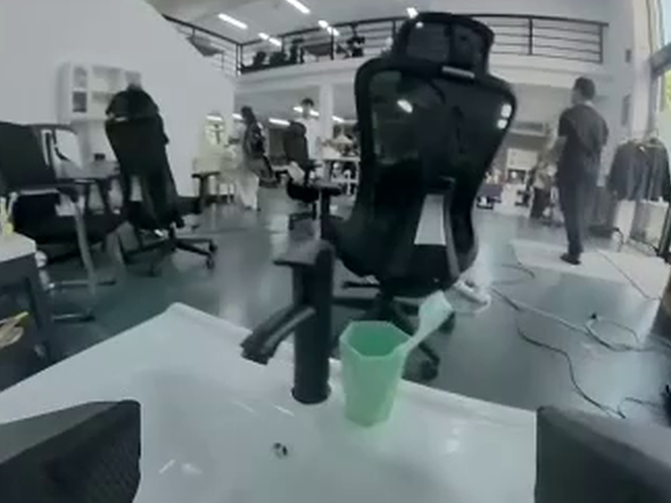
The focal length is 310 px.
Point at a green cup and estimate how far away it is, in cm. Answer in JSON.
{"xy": [371, 369], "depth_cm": 27.8}
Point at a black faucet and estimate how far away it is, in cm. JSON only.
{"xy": [307, 326], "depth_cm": 30.4}
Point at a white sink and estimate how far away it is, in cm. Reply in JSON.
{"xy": [177, 406], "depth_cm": 32.2}
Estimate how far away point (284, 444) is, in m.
0.289
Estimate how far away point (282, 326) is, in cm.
26.6
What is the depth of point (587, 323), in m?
1.531
